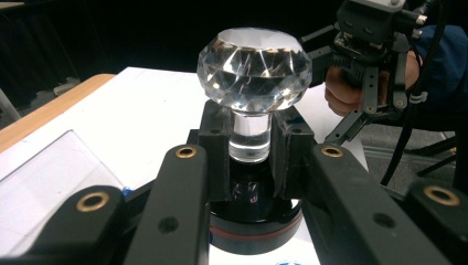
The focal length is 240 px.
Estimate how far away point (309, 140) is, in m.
0.083
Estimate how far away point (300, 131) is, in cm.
8.4
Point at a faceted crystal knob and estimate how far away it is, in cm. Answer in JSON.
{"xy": [254, 69], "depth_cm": 7.9}
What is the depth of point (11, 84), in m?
1.686
